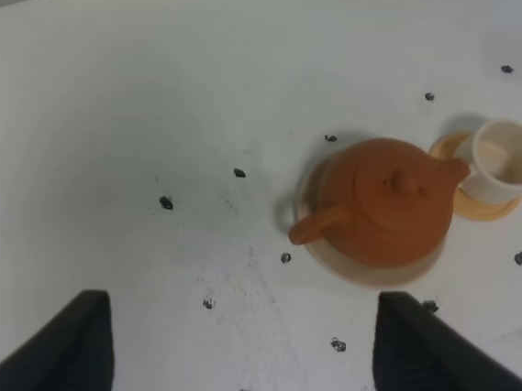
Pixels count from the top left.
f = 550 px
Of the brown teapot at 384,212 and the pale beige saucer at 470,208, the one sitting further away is the pale beige saucer.
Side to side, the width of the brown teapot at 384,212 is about 3.4 inches.
